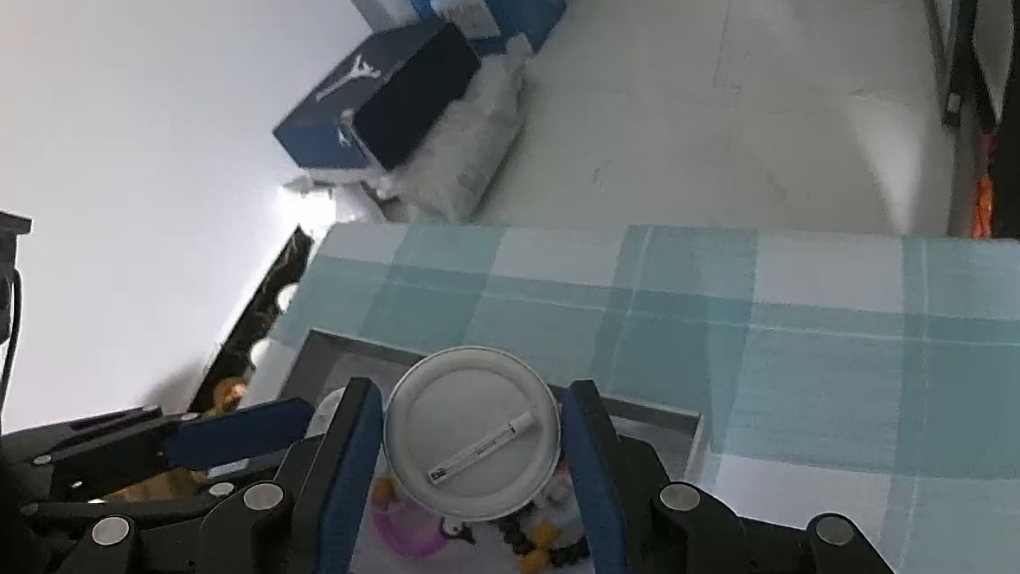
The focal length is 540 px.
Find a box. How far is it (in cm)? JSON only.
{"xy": [366, 117], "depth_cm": 85.2}
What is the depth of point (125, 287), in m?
0.81
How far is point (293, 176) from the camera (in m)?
1.06
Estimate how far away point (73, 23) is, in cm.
64.8
